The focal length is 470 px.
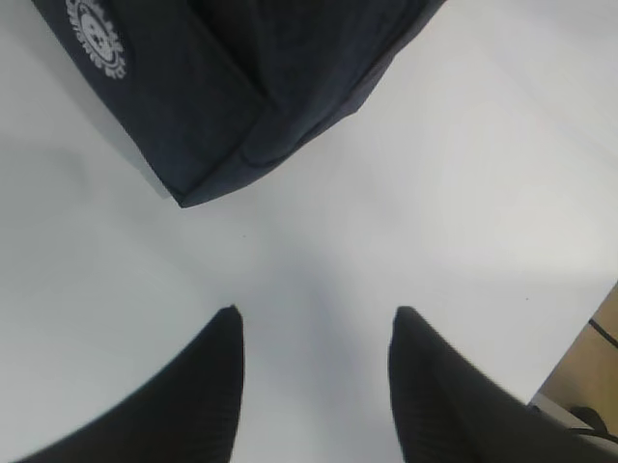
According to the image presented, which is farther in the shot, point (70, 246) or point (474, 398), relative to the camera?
point (70, 246)

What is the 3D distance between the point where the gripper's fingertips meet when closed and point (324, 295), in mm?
110

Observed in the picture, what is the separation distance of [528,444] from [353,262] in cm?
17.2

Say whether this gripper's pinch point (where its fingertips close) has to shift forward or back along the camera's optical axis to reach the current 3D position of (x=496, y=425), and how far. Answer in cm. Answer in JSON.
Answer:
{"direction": "back", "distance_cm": 4.9}

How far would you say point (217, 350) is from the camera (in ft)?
0.31

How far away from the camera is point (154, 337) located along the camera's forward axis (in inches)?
8.07

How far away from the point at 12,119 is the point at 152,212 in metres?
0.07

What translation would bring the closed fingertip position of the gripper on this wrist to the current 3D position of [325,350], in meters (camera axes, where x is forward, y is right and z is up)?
(0.105, 0.006, -0.032)

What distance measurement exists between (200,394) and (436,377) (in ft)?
0.14

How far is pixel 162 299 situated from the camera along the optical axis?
208 mm

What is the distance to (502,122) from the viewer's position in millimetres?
281

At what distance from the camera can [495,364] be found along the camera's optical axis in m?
0.26

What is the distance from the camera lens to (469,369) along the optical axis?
9.0 cm

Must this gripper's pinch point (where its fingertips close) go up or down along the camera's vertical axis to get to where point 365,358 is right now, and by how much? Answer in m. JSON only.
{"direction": "down", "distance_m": 0.038}

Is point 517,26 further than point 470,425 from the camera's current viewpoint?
Yes

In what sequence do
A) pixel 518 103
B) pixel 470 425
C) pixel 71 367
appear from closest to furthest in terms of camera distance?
pixel 470 425 → pixel 71 367 → pixel 518 103

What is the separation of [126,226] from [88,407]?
0.247 ft

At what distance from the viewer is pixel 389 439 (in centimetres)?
23.4

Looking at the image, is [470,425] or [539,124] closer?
[470,425]

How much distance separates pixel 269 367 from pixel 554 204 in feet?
0.64

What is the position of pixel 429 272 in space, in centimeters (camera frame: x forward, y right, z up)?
(25.2, 6.3, -3.0)

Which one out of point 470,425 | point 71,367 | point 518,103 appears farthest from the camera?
point 518,103

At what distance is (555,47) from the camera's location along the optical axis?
0.991 feet

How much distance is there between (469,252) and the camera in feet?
0.86

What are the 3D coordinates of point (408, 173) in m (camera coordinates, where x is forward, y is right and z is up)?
(0.256, 0.054, 0.023)

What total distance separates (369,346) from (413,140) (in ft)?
0.37

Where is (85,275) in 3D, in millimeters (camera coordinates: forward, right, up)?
(200, -94, -25)
